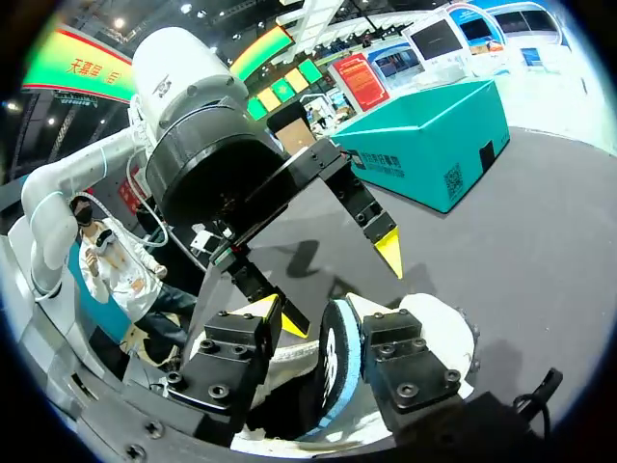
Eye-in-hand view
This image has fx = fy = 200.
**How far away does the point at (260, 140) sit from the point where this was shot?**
9.4 cm

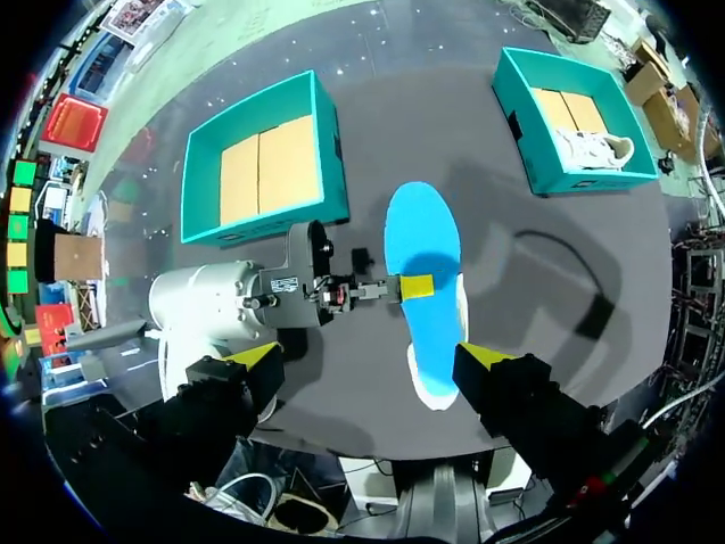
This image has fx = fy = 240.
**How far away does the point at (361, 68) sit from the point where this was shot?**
46.5 cm

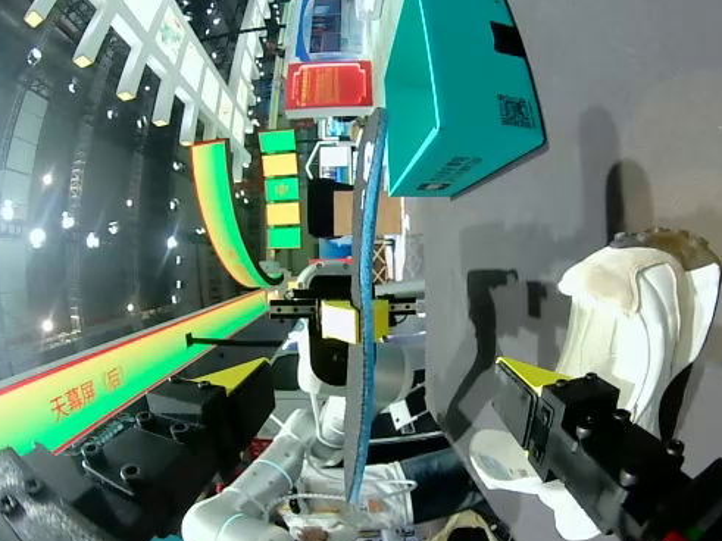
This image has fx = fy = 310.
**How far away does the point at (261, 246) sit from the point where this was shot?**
775.8 cm

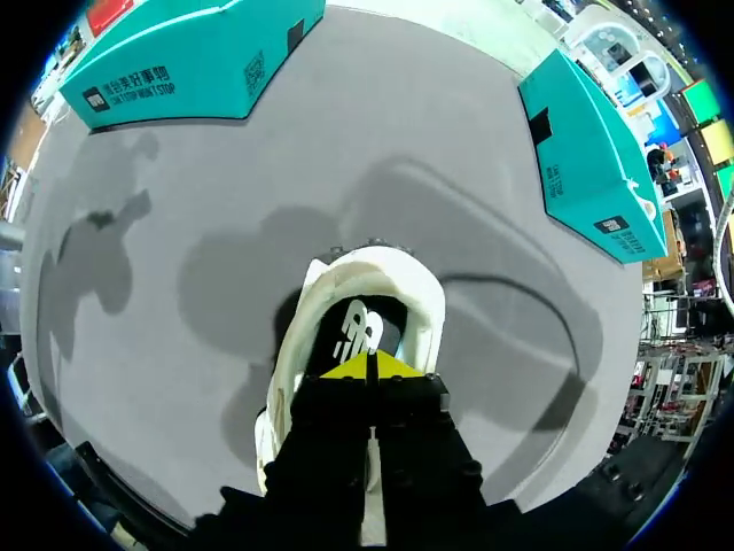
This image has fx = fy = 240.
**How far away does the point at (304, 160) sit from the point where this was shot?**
21.3 cm

